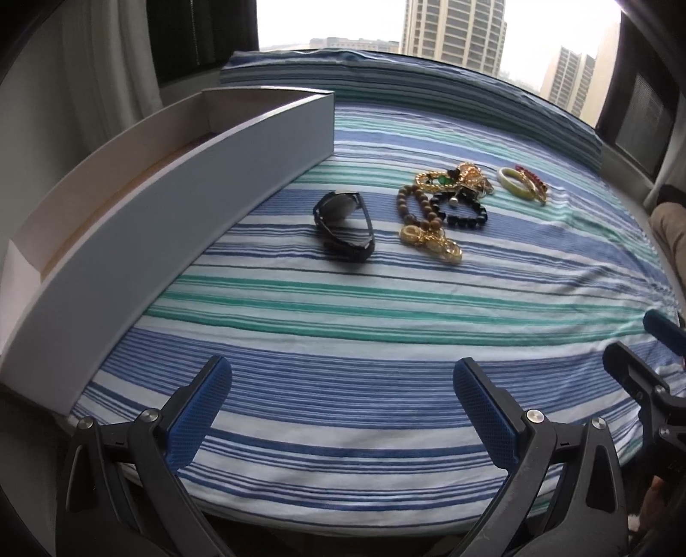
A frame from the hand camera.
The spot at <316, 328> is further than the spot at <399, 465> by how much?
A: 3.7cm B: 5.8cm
B
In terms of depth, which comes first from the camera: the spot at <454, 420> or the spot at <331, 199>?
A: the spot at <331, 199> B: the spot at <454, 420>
B
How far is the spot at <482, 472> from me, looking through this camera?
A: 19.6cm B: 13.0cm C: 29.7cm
B
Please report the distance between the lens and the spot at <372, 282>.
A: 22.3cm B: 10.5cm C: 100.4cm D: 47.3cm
A
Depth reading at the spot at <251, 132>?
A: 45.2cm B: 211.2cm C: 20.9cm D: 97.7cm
C
